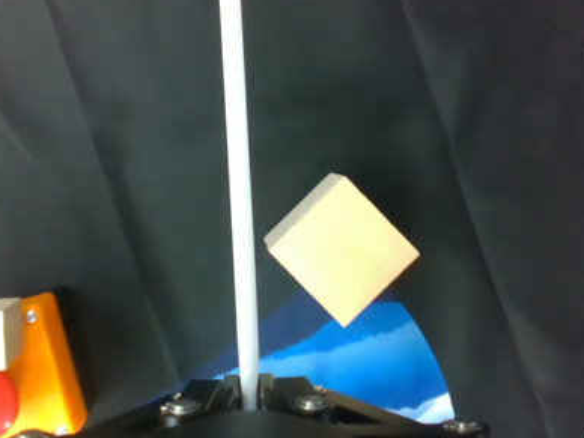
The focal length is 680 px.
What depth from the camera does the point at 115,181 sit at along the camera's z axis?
1.352ft

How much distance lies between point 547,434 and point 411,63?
0.25 m

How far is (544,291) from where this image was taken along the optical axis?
1.455ft

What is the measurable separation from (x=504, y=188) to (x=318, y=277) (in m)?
0.14

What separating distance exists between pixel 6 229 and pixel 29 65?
0.329ft

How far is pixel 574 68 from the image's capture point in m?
0.43

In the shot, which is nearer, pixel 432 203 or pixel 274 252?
pixel 274 252

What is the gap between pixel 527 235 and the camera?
1.442 feet

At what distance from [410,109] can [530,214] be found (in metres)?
0.10

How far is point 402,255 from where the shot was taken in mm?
375

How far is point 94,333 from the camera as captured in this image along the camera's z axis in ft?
1.37

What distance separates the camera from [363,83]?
1.383ft

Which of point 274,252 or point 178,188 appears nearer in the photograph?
point 274,252

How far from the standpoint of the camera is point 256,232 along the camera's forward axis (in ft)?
1.39

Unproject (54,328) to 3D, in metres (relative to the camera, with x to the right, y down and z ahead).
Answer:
(-0.131, 0.060, 0.372)

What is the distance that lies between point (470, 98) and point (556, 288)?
133mm

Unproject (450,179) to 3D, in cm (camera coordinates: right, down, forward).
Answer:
(10.0, -2.5, 43.2)

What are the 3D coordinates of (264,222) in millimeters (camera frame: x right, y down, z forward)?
(-17, 2, 423)

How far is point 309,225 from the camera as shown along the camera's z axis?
14.52 inches

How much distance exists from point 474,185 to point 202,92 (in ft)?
0.59
